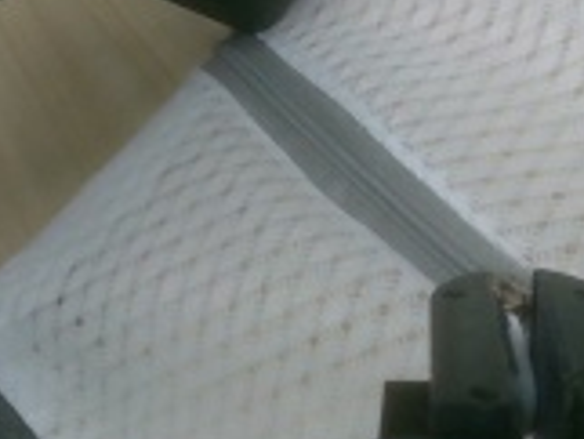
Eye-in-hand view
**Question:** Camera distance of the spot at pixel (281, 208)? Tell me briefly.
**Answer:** The spot at pixel (281, 208) appears at a camera distance of 17.9 cm.

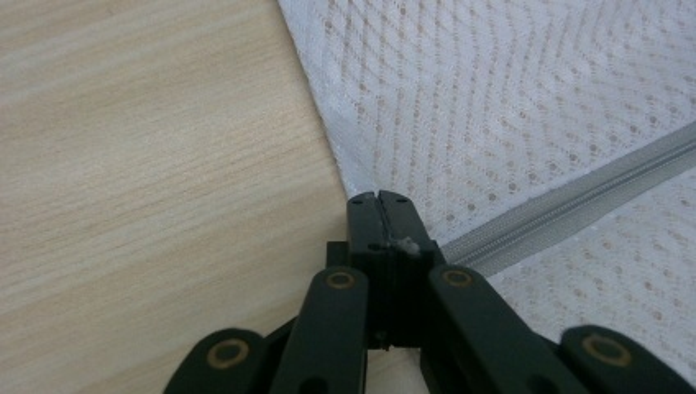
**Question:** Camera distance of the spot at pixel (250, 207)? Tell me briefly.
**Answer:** The spot at pixel (250, 207) appears at a camera distance of 11.3 cm.

